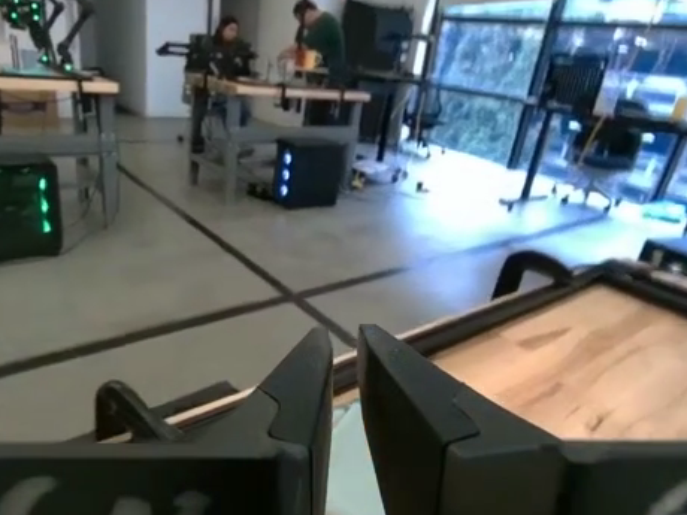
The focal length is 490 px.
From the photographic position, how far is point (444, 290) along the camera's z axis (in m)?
2.672

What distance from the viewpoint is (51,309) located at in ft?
6.397

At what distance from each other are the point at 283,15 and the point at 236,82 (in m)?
1.908

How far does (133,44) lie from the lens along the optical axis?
5.186 m

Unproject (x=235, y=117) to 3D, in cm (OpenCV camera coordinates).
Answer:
(-75.0, -96.5, 327.4)

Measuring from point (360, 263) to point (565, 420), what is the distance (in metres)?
2.388

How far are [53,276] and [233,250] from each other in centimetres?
95.9

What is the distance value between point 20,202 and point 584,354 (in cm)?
249.5

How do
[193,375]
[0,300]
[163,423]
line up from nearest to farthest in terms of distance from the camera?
1. [163,423]
2. [193,375]
3. [0,300]

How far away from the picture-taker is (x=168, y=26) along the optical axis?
509.3cm

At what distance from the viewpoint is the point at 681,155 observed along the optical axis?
429.2 cm

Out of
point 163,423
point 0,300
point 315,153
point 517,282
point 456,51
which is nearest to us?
point 163,423

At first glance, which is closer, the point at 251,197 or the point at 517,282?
the point at 517,282

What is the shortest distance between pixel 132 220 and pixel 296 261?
1.127 metres

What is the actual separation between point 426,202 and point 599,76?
5.180ft

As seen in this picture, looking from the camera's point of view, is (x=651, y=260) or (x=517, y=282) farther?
(x=651, y=260)

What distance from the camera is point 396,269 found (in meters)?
2.850

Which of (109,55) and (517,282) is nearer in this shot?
(517,282)

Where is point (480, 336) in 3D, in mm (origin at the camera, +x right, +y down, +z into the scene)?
(158, 93, 582)

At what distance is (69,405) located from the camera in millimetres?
1485

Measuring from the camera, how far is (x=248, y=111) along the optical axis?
349.6cm

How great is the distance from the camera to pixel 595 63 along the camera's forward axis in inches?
151.90

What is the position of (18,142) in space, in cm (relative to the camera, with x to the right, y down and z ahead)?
(-159.0, -56.5, 221.4)
